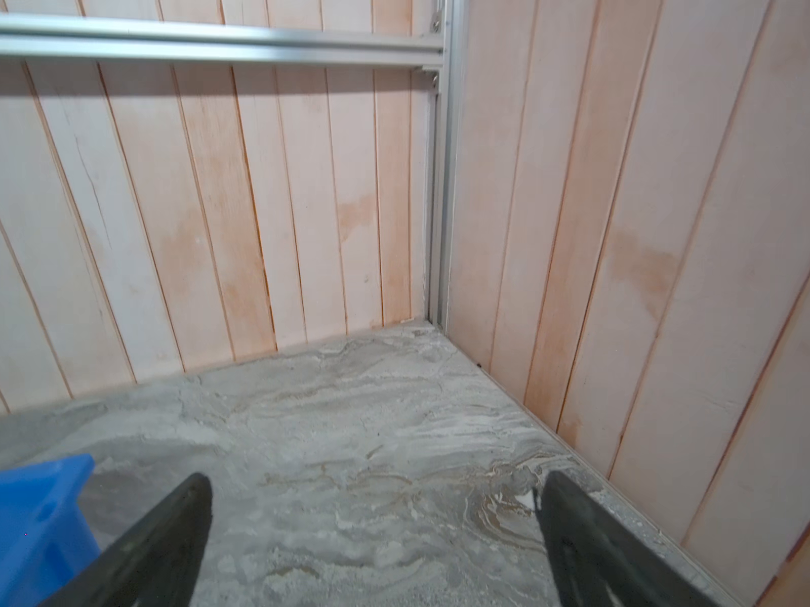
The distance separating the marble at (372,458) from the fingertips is 0.260 m.
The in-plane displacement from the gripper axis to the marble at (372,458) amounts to 0.001 m left and 0.197 m down.
